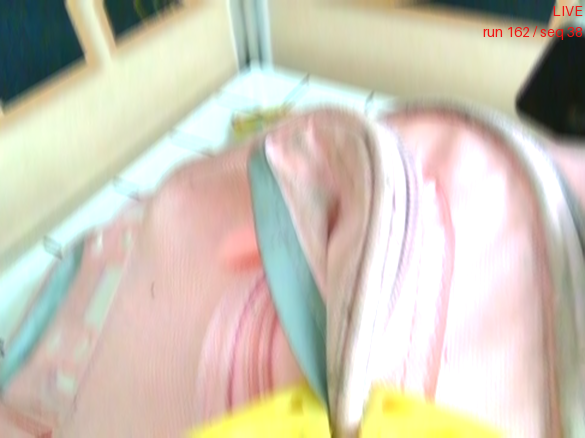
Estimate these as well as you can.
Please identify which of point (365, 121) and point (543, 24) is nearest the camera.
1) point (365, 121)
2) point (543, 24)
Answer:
1
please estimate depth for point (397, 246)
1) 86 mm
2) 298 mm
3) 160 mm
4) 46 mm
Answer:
1
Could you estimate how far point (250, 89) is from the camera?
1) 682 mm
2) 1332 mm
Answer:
1
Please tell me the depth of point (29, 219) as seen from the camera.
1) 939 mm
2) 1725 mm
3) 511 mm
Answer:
3
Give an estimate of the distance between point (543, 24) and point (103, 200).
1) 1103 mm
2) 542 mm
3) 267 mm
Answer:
2
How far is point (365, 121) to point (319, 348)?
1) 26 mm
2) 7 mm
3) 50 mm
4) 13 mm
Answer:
3
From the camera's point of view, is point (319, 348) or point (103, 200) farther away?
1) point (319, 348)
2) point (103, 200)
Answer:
2
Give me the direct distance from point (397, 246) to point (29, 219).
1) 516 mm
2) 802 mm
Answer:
1
